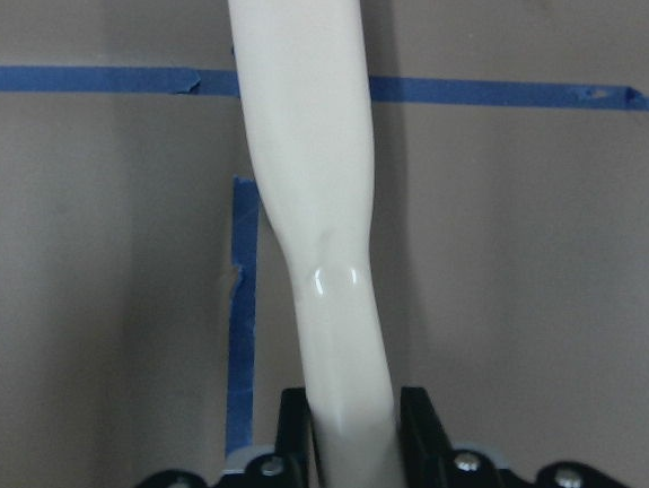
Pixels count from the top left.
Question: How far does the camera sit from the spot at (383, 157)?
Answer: 20.6cm.

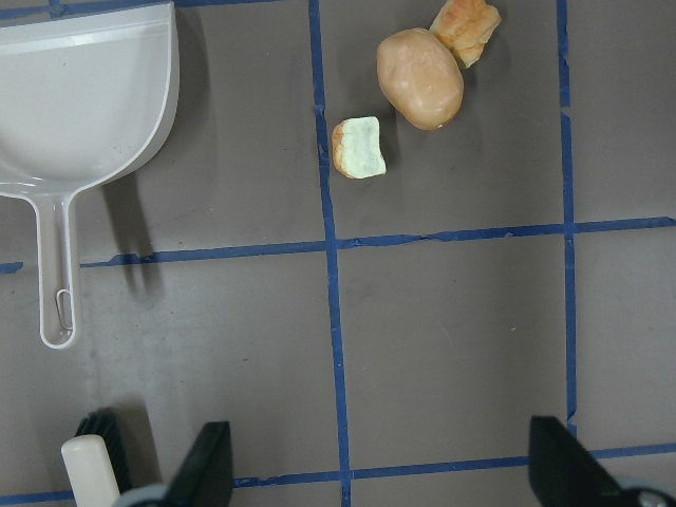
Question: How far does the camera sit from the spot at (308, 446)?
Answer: 50.3cm.

